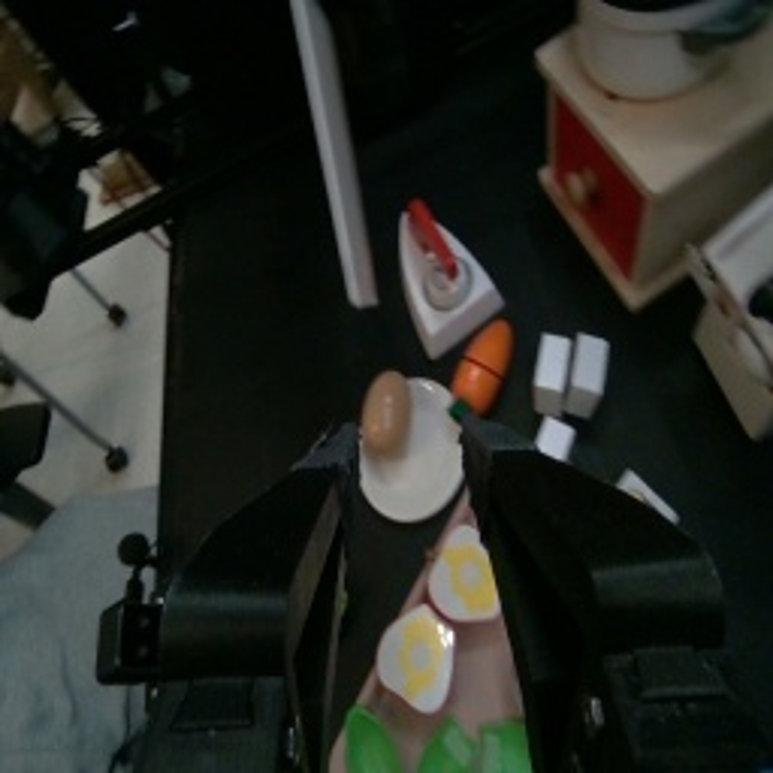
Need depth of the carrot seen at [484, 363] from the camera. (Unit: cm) Maybe 39.3 centimetres.
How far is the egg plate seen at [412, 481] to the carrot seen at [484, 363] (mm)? Roughly 97 millimetres in a straight line.
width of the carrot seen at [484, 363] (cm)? Just about 3.3 centimetres.
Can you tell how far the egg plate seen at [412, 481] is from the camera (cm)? About 40.7 centimetres.
